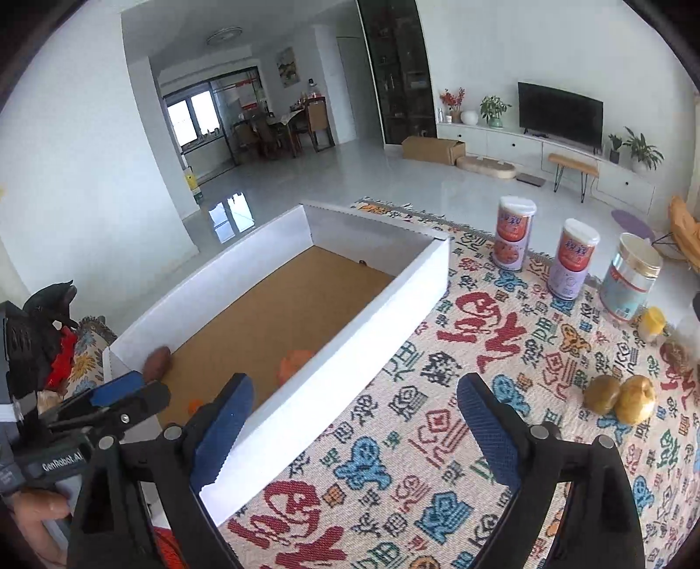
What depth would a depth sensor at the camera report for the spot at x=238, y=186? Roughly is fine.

approx. 3.1 meters

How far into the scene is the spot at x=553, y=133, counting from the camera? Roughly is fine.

approx. 1.6 meters

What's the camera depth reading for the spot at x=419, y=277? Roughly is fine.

approx. 0.3 meters

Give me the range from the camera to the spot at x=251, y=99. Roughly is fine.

approx. 3.9 meters

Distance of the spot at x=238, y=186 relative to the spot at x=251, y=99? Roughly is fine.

approx. 2.6 meters

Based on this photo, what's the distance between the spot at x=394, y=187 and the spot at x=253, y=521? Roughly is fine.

approx. 2.3 meters

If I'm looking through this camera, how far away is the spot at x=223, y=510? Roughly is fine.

approx. 0.2 meters

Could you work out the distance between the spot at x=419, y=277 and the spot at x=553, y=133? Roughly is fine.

approx. 2.6 meters

